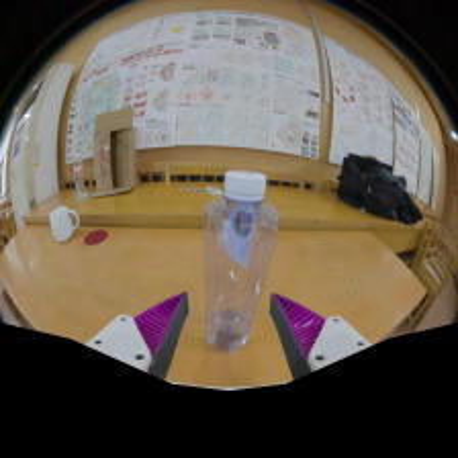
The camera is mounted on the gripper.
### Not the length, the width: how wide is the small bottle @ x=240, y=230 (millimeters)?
54 mm

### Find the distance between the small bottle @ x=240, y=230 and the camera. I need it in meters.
0.127 m

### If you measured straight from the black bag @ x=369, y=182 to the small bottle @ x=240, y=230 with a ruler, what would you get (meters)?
0.876 m

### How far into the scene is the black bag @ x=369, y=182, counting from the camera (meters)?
0.644 m

